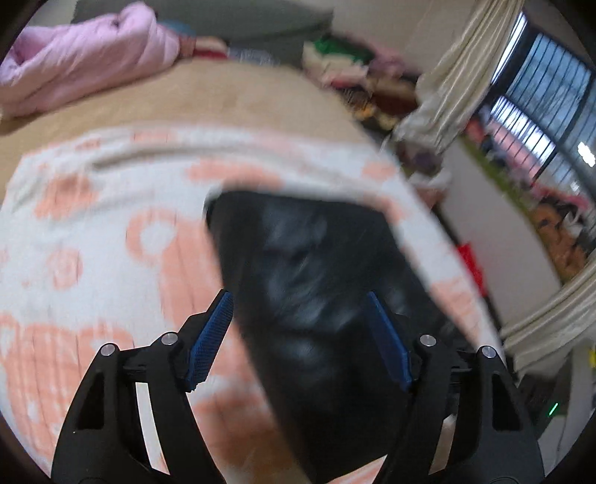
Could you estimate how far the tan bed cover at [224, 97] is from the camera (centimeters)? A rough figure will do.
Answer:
63 cm.
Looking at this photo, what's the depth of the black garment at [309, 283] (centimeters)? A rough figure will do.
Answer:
19 cm.
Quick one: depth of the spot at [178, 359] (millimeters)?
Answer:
62 mm.
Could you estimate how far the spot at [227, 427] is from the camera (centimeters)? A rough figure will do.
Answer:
15 cm.
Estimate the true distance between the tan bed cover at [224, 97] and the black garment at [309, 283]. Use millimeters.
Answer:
715 mm.
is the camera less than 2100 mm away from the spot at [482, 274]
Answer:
Yes.
